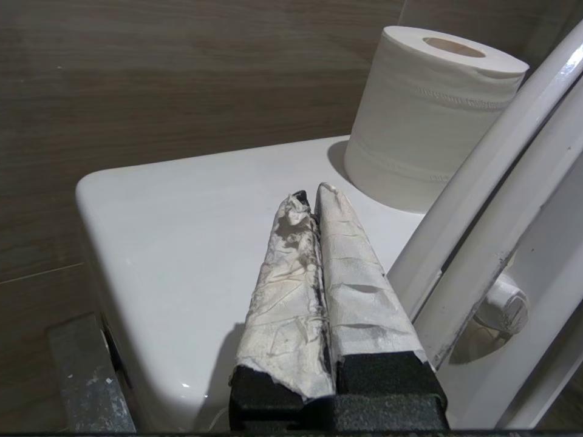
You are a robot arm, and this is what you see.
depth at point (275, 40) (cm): 39
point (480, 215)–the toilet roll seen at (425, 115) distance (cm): 14
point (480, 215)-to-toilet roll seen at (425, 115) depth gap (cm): 12
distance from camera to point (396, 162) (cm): 28
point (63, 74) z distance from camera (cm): 30
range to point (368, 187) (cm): 30
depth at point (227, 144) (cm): 42
